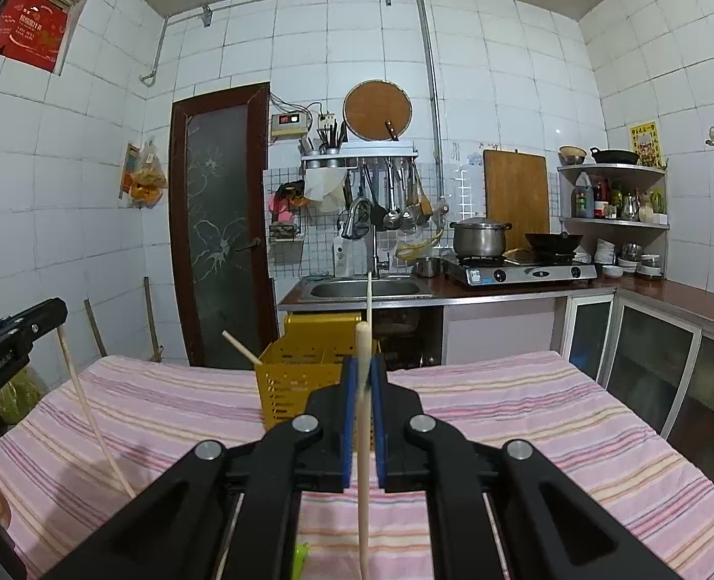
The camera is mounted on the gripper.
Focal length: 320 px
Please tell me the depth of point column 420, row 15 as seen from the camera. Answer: about 1.37 metres
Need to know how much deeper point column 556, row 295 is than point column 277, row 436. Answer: about 1.05 metres
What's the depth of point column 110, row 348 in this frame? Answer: about 1.30 metres
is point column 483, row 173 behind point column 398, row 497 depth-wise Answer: yep
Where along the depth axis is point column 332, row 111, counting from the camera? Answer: about 1.51 metres
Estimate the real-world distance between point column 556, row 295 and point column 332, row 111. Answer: about 1.44 metres
